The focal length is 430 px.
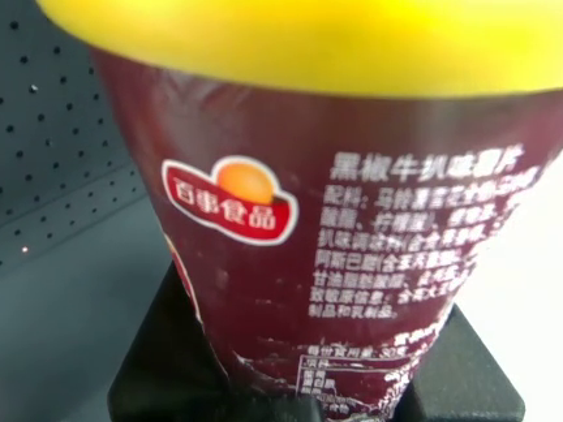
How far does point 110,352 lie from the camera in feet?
1.11

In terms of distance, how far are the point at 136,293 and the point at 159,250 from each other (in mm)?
53

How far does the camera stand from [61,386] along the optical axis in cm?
31.3

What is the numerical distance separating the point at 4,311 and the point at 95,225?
115mm

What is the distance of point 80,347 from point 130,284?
0.230ft

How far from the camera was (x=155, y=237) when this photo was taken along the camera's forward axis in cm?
42.9

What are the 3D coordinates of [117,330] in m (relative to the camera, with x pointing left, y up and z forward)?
(0.136, -0.099, 0.354)

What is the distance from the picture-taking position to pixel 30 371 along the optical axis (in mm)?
315

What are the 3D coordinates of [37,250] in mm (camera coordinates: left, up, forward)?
(222, -36, 380)

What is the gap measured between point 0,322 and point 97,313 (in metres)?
0.07

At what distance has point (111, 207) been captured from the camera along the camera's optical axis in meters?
0.43

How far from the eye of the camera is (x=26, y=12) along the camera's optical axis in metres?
0.27

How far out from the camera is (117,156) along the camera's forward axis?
40.6 cm

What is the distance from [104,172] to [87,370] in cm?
18.0

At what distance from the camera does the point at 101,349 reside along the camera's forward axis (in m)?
0.34

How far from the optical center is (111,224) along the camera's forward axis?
0.43 metres

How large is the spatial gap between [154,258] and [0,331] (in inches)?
5.49

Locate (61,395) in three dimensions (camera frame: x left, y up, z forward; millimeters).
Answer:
(162, -136, 308)
